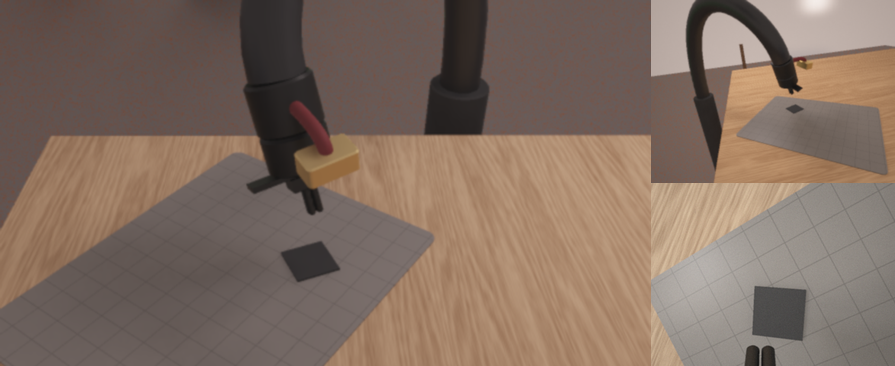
**What's the camera's distance to the tile at (778,312)? Use cm.**
approx. 14.9 centimeters

**Checking: how far is pixel (764,270) from my camera right now? Use cm.**
approx. 15.0 centimeters

**Is pixel (679,269) less than 20 centimeters out from the lens? (yes/no)**
yes

**Tell me if pixel (882,334) is beyond 6.2 centimeters from the camera. (yes/no)**
yes

**Distance, the tile at (778,312) to pixel (706,237)? Use cm.**
approx. 10.5 centimeters

**Compute the depth of pixel (805,206) in camera coordinates. Use cm.**
approx. 14.3 centimeters

**what is distance of pixel (759,311) to the camera
Use cm.**
approx. 15.0 centimeters

**does the camera sit more than 10 centimeters from pixel (816,304)
(yes/no)**
yes

